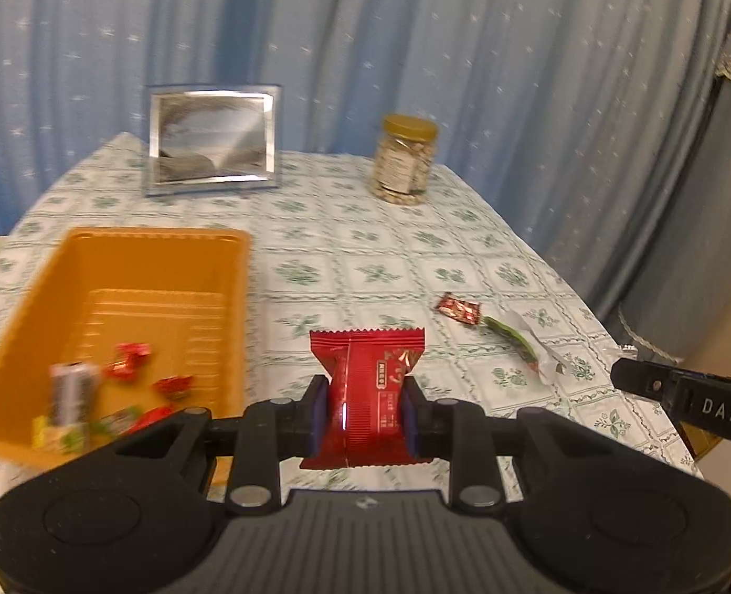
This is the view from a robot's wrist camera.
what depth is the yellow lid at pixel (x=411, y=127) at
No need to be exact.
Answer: 60 centimetres
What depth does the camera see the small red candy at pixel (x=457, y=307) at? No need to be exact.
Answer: 45 centimetres
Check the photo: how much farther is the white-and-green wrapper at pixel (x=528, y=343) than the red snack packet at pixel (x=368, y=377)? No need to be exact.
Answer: 25 centimetres
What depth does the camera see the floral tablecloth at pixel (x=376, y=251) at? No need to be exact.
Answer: 52 centimetres
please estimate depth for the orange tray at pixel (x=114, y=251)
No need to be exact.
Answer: 35 centimetres
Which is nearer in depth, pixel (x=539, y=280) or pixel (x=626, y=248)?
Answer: pixel (x=539, y=280)
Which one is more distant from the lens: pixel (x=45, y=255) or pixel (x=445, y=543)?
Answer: pixel (x=45, y=255)
